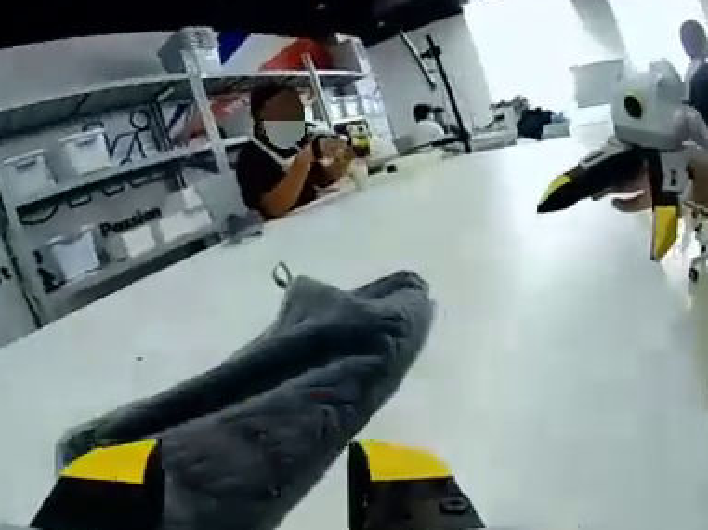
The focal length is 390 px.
- 3D dist the white table at <560, 354> to the spot at pixel <145, 490>: 30 centimeters
- 3D dist the crumpled grey terry towel at <262, 410> to the spot at pixel <331, 43>: 609 centimeters
- 3D dist the spot at pixel <279, 361> to the spot at pixel <311, 181>: 147 centimeters
- 3D dist the spot at pixel <173, 199> to the spot at pixel <6, 278>: 144 centimeters
